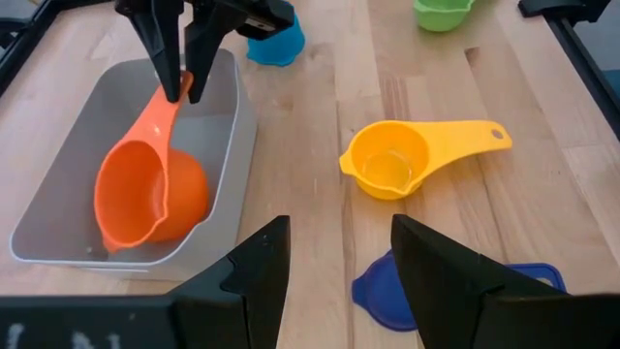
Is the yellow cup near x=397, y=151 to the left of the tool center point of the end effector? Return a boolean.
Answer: false
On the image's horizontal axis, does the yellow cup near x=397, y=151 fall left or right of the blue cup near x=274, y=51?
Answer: right
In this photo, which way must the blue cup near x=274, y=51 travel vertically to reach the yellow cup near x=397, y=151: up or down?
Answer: down
